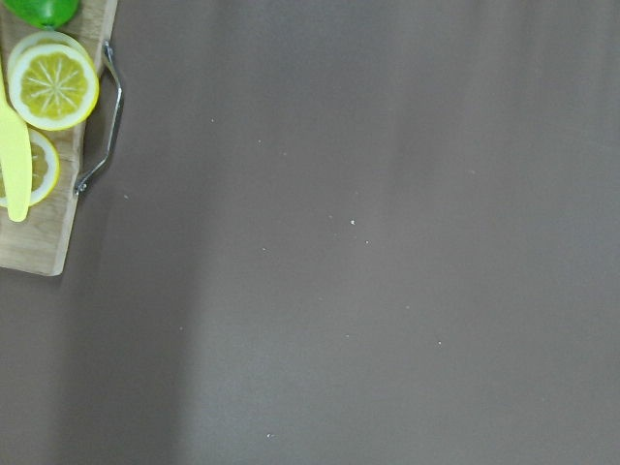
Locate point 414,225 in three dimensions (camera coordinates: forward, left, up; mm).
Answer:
(357, -83, 5)

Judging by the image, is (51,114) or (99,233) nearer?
(51,114)

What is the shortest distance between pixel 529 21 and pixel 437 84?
3.63 inches

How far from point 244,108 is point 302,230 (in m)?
0.10

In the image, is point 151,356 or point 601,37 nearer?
point 151,356

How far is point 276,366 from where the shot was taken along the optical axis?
1.149 ft

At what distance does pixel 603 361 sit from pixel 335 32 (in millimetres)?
352

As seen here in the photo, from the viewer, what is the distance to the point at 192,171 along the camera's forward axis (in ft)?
1.11

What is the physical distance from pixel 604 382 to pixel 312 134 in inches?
12.79

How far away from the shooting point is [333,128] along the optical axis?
0.35 meters

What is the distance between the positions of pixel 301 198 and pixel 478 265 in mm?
154

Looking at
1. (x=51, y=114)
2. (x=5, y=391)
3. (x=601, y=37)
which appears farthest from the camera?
(x=601, y=37)

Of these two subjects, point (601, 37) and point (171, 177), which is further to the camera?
point (601, 37)

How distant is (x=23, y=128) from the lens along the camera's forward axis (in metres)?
0.31

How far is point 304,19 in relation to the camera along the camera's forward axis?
0.34 meters

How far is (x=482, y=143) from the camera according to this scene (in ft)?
1.18

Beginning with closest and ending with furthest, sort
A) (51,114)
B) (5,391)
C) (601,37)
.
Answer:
(51,114), (5,391), (601,37)

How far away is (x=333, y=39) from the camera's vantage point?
344mm

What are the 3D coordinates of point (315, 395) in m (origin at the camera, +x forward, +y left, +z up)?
(0.354, -0.004, -0.131)

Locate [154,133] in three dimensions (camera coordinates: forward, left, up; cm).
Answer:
(33.4, 11.7, 7.3)

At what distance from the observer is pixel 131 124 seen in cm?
33.3

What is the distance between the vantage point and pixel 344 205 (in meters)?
0.35

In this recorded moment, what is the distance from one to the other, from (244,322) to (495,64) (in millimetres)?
286
